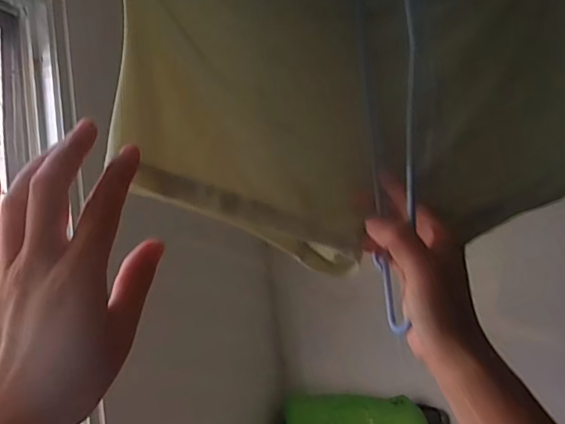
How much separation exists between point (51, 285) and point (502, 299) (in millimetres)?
1708

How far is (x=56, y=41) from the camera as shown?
2.812 feet

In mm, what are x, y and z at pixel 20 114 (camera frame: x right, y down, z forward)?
(-541, -201, 895)

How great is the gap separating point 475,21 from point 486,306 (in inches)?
54.59

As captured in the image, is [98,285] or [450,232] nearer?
[98,285]

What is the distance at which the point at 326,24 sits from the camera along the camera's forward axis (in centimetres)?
37.8

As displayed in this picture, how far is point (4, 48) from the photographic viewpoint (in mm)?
898

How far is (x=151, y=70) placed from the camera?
0.344 meters

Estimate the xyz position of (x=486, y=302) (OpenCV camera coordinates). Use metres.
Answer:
(0.660, 0.298, 1.671)

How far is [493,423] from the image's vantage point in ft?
0.997

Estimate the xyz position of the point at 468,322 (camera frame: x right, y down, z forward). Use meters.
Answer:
(0.114, 0.070, 0.315)

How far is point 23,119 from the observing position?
88.9 cm

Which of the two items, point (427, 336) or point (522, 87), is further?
point (522, 87)

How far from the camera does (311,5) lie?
1.229 ft

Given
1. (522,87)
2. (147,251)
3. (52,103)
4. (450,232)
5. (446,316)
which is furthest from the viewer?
(52,103)

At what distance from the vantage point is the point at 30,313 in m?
0.198

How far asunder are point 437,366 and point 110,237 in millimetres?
225

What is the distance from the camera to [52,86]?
0.865 metres

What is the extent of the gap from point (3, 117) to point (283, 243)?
797mm

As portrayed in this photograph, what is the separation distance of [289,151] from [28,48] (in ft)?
2.583

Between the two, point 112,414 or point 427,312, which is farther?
point 112,414

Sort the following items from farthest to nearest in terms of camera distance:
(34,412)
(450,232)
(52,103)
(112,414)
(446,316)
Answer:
(112,414) → (52,103) → (450,232) → (446,316) → (34,412)

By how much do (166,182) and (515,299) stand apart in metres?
1.538
